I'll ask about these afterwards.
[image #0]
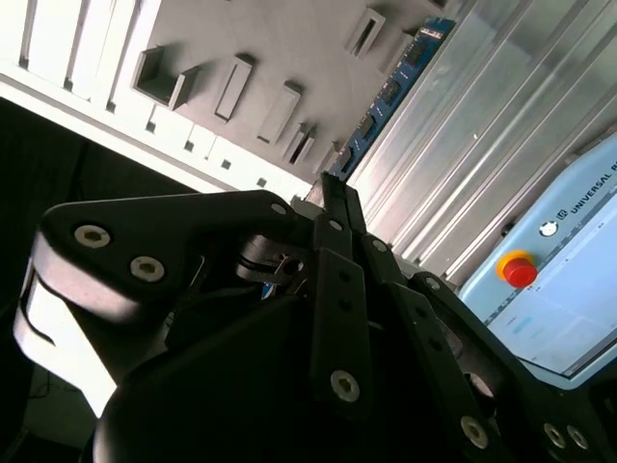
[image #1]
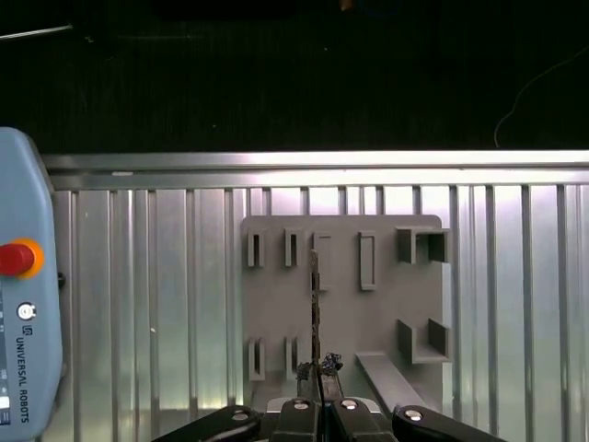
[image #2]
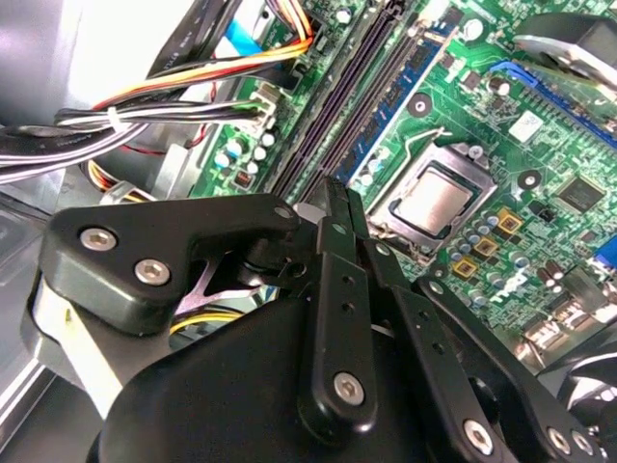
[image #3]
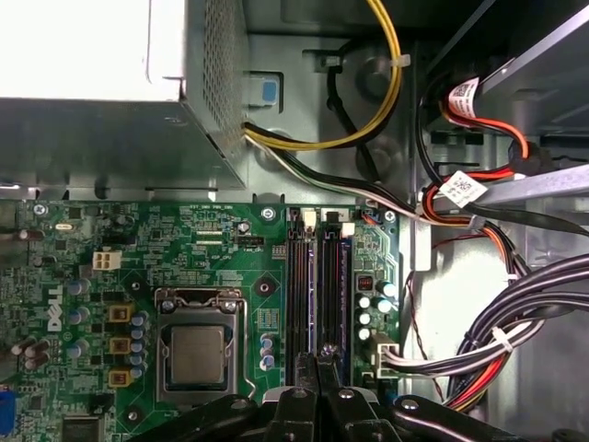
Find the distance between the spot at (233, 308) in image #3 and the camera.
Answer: Approx. 8 inches
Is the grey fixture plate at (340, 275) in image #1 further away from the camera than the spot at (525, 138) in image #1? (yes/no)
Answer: No
